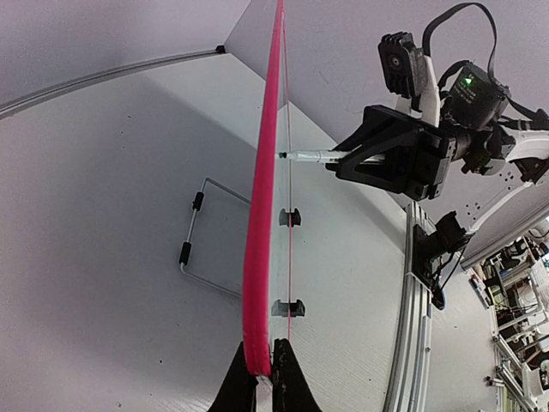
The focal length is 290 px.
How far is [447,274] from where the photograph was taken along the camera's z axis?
0.70 m

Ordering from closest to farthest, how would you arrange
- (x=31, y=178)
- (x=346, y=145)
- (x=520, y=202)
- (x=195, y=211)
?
(x=346, y=145), (x=31, y=178), (x=195, y=211), (x=520, y=202)

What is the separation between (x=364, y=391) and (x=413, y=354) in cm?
15.3

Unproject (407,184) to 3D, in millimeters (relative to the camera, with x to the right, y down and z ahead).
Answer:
(130, -16, 249)

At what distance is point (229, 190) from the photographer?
1.474 feet

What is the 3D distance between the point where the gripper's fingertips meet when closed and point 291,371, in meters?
0.02

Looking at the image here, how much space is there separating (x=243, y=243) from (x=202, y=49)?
59.0 cm

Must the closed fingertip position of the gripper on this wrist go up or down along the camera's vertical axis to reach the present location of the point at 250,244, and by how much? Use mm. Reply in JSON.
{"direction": "up", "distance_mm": 41}

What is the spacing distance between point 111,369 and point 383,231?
0.61m

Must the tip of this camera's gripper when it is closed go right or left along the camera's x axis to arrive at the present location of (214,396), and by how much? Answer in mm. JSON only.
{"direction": "left", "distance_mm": 56}

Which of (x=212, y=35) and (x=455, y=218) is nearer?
(x=455, y=218)

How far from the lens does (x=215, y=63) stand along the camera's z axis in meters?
0.69

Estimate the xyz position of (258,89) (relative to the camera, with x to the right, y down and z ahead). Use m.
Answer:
(-0.022, -0.287, 0.717)

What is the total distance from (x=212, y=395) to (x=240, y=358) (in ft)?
0.80

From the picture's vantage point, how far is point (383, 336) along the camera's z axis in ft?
1.46

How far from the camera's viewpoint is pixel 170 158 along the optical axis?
420mm

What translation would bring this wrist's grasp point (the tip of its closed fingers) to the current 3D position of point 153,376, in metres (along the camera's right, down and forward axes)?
(-0.113, 0.122, 0.145)

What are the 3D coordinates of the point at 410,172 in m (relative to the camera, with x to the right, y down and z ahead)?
(0.131, -0.026, 0.244)

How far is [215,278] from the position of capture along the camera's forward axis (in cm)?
34.8

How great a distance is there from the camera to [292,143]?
0.64m

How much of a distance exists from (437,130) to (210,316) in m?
0.30

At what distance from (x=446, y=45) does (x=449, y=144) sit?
56.4 centimetres

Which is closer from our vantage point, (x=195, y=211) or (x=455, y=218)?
(x=195, y=211)

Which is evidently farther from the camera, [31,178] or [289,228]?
[289,228]

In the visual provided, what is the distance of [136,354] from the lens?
9.56 inches

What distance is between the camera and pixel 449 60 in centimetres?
57.7

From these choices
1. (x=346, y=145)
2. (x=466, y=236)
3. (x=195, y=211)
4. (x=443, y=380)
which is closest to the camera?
(x=346, y=145)
